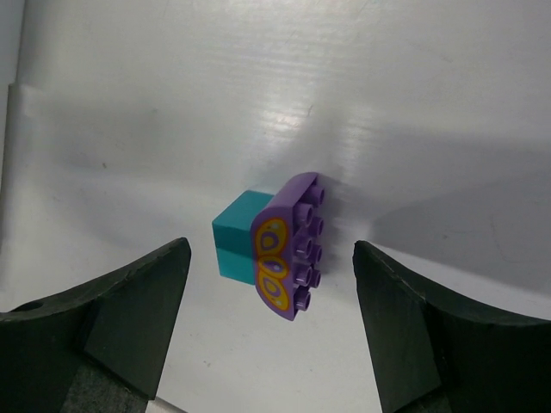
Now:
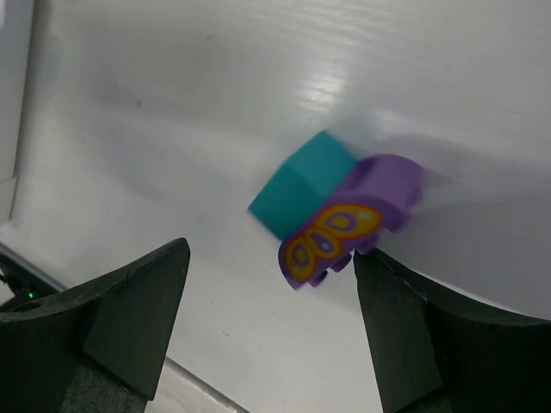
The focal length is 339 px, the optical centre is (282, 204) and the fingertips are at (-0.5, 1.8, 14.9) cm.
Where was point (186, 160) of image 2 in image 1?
[150, 210]
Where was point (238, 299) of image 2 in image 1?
[213, 328]
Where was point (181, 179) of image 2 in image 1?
[147, 227]
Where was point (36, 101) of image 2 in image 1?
[14, 172]
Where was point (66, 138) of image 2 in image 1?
[43, 202]
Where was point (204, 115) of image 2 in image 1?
[160, 171]
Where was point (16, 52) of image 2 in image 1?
out of view
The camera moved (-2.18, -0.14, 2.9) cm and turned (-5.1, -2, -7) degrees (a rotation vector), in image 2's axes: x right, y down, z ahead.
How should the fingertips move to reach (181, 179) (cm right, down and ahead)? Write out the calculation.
Same point in image 1: (147, 227)
Lens distortion: small
Without the rotation = (147, 227) rotated by (5.1, 2, 7) degrees = (161, 181)
Parallax in x = 161 - 181 = -20 px
Pixels from centre = 161 - 282 = -121 px
Depth = (focal length * move right - pixels from centre * move ahead) / parallax = (339 * (-2.18) - (-121) * 2.9) / (-20) = (-739.02 - (-350.9)) / (-20) = -388.12 / (-20) = 19.4 cm
Right of the camera = (x - centre x) * depth / focal length = (181 - 282) * 19.4 / 339 = -5.8 cm
Down from the camera = (y - centre y) * depth / focal length = (179 - 204) * 19.4 / 339 = -1.4 cm
From the fingertips = (right, down, depth) - fingertips = (-5.8, -1.4, 19.4) - (-0.5, 1.8, 14.9) = (-5.3, -3.2, 4.5) cm
Would the fingertips close on that exact spot? no
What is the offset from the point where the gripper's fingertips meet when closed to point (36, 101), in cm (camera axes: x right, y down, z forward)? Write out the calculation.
Same point in image 1: (14, 172)
Lens distortion: small
Without the rotation = (14, 172) rotated by (5.1, 2, 7) degrees = (36, 111)
Parallax in y = 111 - 101 = 10 px
Pixels from centre = 111 - 204 = -93 px
Depth = (focal length * move down - pixels from centre * move ahead) / parallax = (339 * (-0.14) - (-93) * 2.9) / 10 = (-47.46 - (-269.7)) / 10 = 222.24 / 10 = 22.2 cm
Right of the camera ≈ -16.3 cm
Down from the camera ≈ -6.9 cm
From the fingertips = (right, down, depth) - fingertips = (-16.3, -6.9, 22.2) - (-0.5, 1.8, 14.9) = (-15.8, -8.7, 7.3) cm
Would the fingertips close on that exact spot? no
